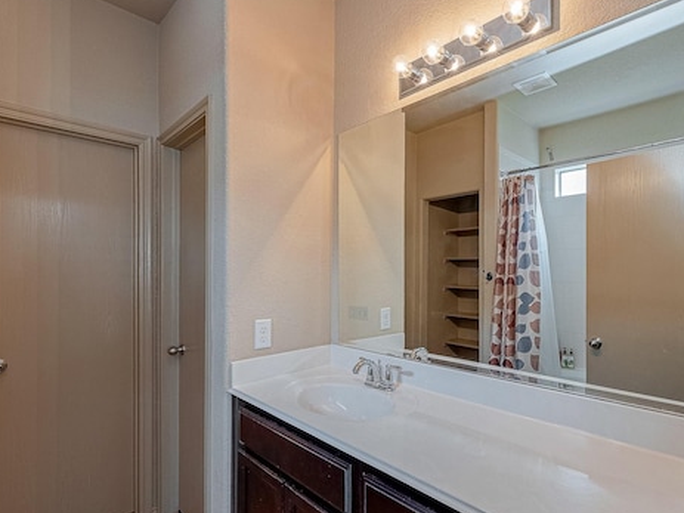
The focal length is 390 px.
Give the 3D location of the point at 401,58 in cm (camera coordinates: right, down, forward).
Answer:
(25, -81, 163)

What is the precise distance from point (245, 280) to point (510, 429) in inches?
44.5

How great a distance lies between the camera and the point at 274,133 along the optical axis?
1.78 metres

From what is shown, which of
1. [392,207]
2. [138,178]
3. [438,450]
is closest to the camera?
[438,450]

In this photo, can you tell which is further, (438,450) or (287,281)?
(287,281)

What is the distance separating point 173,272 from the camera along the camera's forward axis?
7.45 ft

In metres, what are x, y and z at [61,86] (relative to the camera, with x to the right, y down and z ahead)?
(-1.35, -0.82, 2.03)

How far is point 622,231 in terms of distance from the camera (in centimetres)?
108

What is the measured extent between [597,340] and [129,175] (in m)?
2.33

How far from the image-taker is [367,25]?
6.04 ft

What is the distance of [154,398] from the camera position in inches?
86.8

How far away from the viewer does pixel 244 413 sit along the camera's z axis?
5.04 ft

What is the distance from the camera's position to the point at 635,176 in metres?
1.06

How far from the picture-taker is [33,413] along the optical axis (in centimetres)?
195

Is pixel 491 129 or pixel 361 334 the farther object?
pixel 361 334

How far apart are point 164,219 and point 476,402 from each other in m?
1.87

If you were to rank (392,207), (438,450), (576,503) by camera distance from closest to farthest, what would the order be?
(576,503), (438,450), (392,207)

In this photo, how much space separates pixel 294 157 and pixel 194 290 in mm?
877

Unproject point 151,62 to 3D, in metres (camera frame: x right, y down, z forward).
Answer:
(-1.05, -1.07, 2.30)

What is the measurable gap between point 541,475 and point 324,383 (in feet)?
3.03

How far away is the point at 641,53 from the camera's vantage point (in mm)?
1043

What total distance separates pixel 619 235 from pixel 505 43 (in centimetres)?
73
